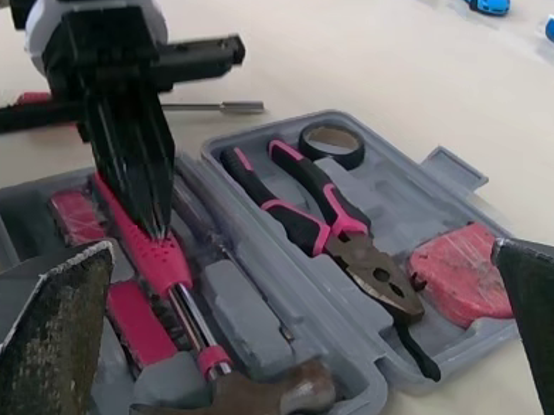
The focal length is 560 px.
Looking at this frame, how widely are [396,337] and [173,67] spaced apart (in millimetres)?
157

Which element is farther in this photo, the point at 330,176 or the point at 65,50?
the point at 330,176

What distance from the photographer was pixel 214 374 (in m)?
0.22

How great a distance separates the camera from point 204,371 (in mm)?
218

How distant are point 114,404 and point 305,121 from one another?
9.35 inches

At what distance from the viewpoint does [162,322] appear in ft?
0.78

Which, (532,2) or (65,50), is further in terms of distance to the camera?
(532,2)

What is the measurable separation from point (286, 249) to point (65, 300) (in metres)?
0.21

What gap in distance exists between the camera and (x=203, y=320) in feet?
0.78

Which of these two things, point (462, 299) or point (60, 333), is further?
point (462, 299)

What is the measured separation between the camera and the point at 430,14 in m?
0.66

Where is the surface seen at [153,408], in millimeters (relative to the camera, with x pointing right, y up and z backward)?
(-46, -74, -199)

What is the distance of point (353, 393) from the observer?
0.744 feet

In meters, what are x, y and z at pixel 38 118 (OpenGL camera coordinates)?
(-0.107, 0.040, -0.245)

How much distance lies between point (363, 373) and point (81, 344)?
0.17m

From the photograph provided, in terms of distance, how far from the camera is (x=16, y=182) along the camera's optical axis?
321 mm

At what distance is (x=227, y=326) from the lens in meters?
0.24

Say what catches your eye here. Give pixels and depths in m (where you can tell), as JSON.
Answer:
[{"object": "hammer", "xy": [235, 402], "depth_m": 0.204}, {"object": "pink-handled screwdriver", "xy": [34, 98]}, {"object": "black tape roll", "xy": [332, 145], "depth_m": 0.369}]
